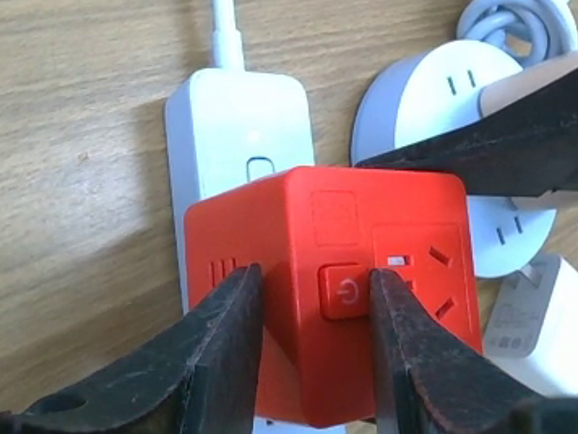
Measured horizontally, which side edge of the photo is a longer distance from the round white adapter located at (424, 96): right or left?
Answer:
Left
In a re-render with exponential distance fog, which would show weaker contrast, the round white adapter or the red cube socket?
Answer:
The round white adapter
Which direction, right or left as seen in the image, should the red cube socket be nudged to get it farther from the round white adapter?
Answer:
Left
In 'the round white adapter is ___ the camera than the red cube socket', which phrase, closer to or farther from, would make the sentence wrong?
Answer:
Closer to
